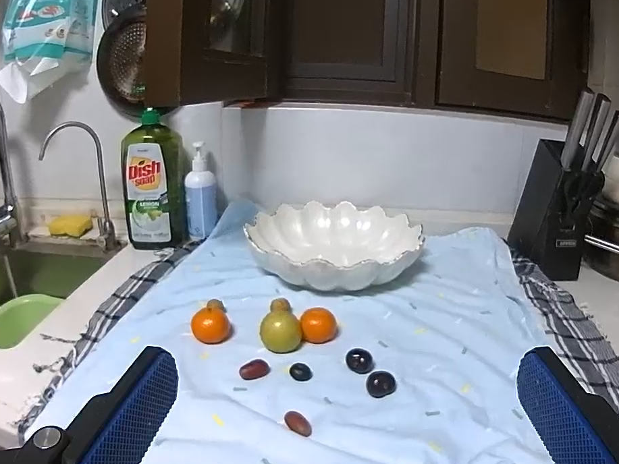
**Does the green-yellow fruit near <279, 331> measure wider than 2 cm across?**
Yep.

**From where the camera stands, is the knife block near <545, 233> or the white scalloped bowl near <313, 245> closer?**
The knife block.

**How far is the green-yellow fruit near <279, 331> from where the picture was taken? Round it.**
45 cm.

